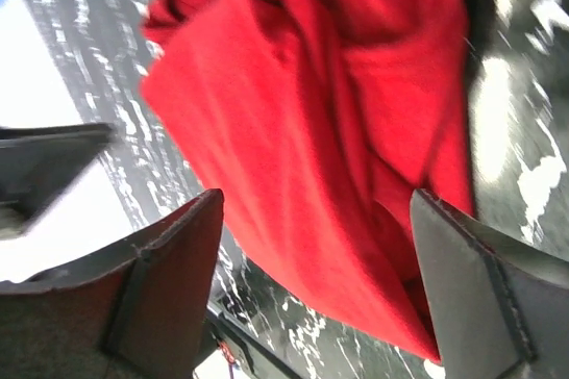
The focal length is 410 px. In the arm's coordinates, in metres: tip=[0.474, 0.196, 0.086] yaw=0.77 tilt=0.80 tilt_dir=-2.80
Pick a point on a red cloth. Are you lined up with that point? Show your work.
Red cloth: at (306, 89)
Where the gripper would land if it went straight down: (406, 133)
Error right in the image: about -0.038 m
Error up in the image: about 0.018 m
Image right, in the arm's axes = (cos(yaw), sin(yaw)) = (cos(0.77), sin(0.77)) = (0.718, 0.696)
Image up, in the arm's axes = (-sin(yaw), cos(yaw)) = (-0.696, 0.718)
Move = error right * image right + error up * image up = -0.038 * (0.718, 0.696) + 0.018 * (-0.696, 0.718) = (-0.040, -0.014) m
New position = tip + move = (0.474, 0.196) + (-0.040, -0.014) = (0.434, 0.182) m
Length of the move = sqrt((-0.040)^2 + (-0.014)^2) = 0.042 m
Lined up (within 0.02 m)? 0.042 >= 0.02, so no
